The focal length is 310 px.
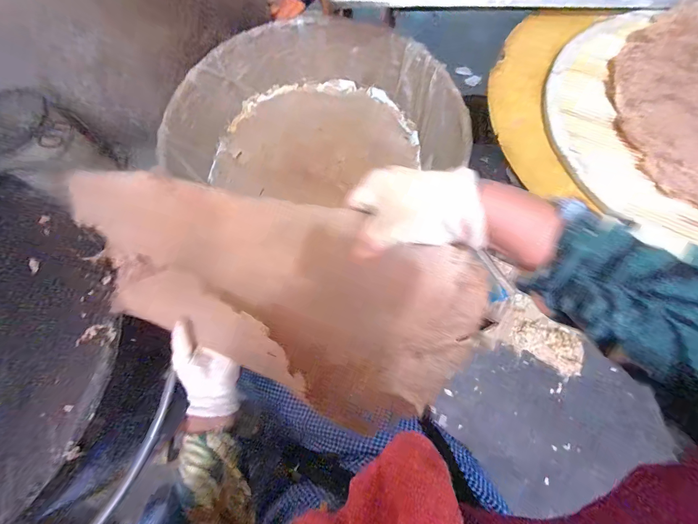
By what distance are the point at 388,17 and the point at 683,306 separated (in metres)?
0.974

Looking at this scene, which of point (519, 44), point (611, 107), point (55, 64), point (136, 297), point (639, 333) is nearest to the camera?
point (639, 333)

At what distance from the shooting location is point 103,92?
3.477ft

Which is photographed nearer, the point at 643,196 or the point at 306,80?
the point at 643,196

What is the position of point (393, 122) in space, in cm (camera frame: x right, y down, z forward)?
(13.4, -42.1, 93.4)

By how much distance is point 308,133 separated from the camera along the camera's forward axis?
938mm

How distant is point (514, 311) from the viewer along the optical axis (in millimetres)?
1007

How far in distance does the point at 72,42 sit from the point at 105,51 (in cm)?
8.5

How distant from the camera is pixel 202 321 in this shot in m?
0.492

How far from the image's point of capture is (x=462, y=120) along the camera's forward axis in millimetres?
771

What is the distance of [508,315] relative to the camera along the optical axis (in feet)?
3.325

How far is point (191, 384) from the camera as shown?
447 millimetres

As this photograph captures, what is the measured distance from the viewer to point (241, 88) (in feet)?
3.045

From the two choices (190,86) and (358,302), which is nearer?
(358,302)

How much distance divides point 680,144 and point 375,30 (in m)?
0.766

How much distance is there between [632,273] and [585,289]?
26 mm

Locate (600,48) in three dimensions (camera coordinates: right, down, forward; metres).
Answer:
(0.541, -0.459, 0.665)

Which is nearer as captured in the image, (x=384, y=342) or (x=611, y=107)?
(x=384, y=342)

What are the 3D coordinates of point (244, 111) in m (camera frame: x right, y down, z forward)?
(-0.325, -0.467, 0.963)

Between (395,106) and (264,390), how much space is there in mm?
894

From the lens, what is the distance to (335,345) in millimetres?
368

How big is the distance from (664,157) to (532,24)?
403mm

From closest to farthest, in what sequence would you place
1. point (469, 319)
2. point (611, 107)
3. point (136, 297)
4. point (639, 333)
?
1. point (639, 333)
2. point (469, 319)
3. point (136, 297)
4. point (611, 107)
